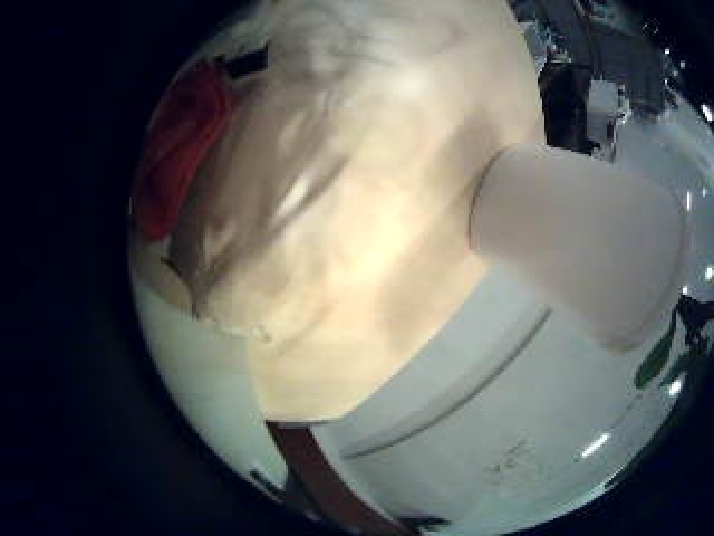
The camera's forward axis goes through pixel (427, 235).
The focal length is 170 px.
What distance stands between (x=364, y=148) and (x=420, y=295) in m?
0.161

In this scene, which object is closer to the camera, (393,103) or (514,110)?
(393,103)

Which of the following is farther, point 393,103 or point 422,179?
point 422,179

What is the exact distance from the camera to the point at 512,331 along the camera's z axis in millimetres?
560

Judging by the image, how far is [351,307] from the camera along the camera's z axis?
0.437 feet

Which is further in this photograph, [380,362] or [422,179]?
[380,362]

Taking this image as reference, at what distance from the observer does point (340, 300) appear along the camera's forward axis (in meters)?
0.123

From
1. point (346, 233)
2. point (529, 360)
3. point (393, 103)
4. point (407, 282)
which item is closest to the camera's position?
point (393, 103)

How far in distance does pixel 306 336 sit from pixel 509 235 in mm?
205

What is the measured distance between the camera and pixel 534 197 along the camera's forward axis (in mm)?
122

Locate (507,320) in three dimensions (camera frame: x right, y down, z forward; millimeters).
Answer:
(315, 337, 588)

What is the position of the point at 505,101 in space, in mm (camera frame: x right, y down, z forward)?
(79, -138, 132)

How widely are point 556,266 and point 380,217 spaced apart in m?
0.140

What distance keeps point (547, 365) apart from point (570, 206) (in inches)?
26.99

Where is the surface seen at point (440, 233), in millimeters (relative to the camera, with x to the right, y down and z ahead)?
(12, -3, 161)

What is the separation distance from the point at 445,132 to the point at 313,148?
0.296ft

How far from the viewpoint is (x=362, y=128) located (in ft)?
0.264

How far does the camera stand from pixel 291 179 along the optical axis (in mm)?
70

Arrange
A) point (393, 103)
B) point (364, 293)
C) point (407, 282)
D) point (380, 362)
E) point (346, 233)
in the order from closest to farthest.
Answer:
point (393, 103)
point (346, 233)
point (364, 293)
point (407, 282)
point (380, 362)

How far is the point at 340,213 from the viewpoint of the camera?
0.095 meters

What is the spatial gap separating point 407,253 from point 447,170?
78 millimetres

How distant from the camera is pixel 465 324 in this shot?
657 mm

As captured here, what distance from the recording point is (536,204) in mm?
120
